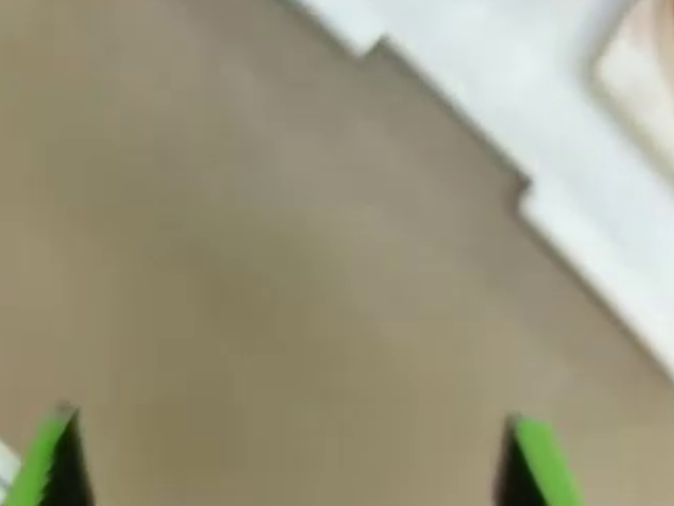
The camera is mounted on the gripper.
The scene depth at the surface at <612, 171> is 36.3 cm.
The surface at <123, 430> lies at roughly 34.7 cm from the camera.
The scene depth at the surface at <585, 73> is 35.6 cm.
From the lens, the surface at <542, 129> is about 35.4 cm away.
The scene depth at the surface at <73, 343> is 33.8 cm.
The camera sees the surface at <137, 386> at a depth of 34.6 cm.
The image puts the surface at <664, 61> at a depth of 35.1 cm.
The straight-line distance between the surface at <612, 171> and the surface at <542, 129> is 4.5 cm.
